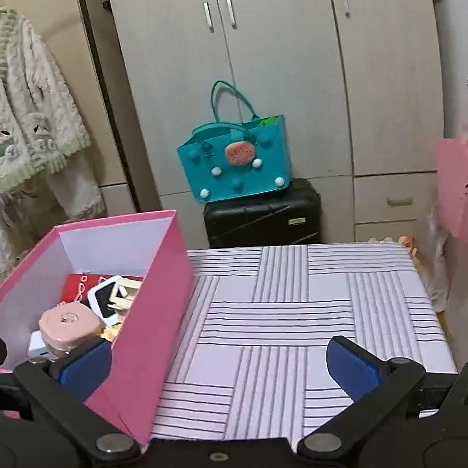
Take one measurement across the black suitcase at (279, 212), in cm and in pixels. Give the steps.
Actual size ≈ 36.0 cm
Edge pixels: (203, 216), (322, 210)
Size in pixels = √((322 − 203)² + (216 − 210)²) = 119 px
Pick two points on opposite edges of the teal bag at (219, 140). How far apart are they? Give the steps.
Actual size ≈ 31.8 cm
Edge pixels: (178, 147), (285, 129)
Size in pixels = √((285 − 178)² + (147 − 129)²) = 109 px
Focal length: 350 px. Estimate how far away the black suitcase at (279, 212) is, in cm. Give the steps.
Distance from the camera = focal length × actual size / size in pixels = 350 × 36.0 / 119 = 105.9 cm
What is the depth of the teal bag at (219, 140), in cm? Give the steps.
Distance from the camera = focal length × actual size / size in pixels = 350 × 31.8 / 109 = 102.1 cm
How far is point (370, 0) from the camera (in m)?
0.799
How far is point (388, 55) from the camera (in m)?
0.889
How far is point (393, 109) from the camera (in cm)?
98.6
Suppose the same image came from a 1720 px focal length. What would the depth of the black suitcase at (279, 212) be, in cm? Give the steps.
Distance from the camera = focal length × actual size / size in pixels = 1720 × 36.0 / 119 = 520.3 cm
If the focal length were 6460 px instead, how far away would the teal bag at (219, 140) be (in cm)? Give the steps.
Distance from the camera = focal length × actual size / size in pixels = 6460 × 31.8 / 109 = 1884.7 cm
